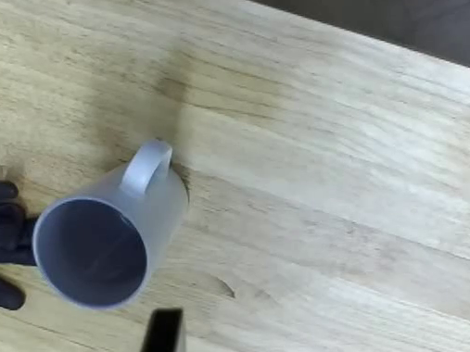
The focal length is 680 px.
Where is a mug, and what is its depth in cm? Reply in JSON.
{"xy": [106, 228], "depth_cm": 55.9}
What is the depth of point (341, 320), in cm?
58.8
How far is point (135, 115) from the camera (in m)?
0.551
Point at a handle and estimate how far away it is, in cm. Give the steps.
Pixel: (147, 168)
Edge pixels: (127, 194), (166, 143)
Size in pixels = √((166 - 127)² + (194 - 143)²) = 64 px
True size ≈ 4.4 cm
Depth = focal length · true size / size in pixels = 680 · 4.4 / 64 = 46.8 cm
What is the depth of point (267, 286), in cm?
58.9
